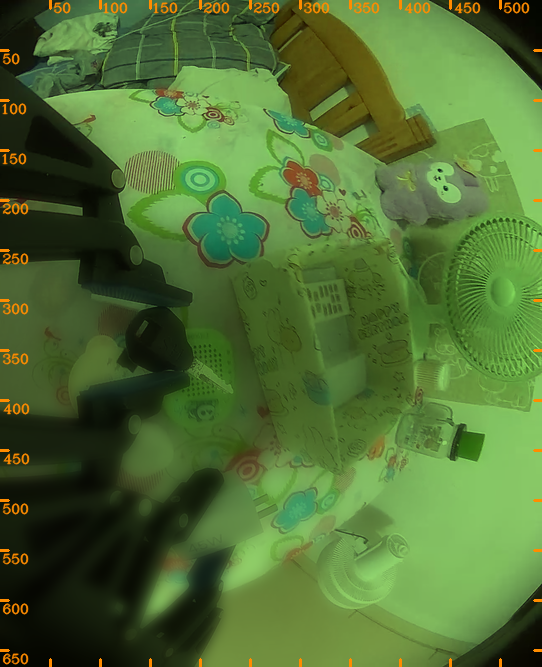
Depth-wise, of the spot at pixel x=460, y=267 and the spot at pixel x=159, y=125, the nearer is the spot at pixel x=159, y=125.
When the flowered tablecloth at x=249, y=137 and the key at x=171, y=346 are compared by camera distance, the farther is the flowered tablecloth.
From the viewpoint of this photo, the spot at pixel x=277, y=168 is 27.5 centimetres away.
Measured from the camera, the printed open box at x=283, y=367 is 20.8 centimetres away.
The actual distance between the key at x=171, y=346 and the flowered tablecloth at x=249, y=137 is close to 29.7 centimetres.
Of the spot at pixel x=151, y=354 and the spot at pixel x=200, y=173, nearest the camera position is the spot at pixel x=151, y=354.
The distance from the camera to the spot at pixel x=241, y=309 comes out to 24.0 centimetres.
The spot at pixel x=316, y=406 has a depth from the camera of 18.6 centimetres.
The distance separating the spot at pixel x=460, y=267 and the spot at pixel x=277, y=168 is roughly 27.2 centimetres.
